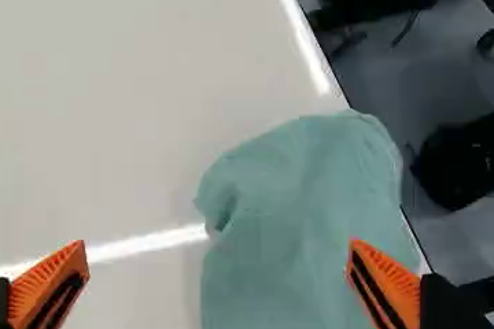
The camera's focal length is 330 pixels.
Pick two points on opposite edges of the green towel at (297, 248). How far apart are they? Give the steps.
True span: about 15.3 cm
Endpoints: (205, 252), (415, 243)
Span in pixels = sqrt((415 - 205)^2 + (252 - 243)^2) = 210 px
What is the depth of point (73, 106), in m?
0.347
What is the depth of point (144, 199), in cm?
30.6
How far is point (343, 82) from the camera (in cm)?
125.6
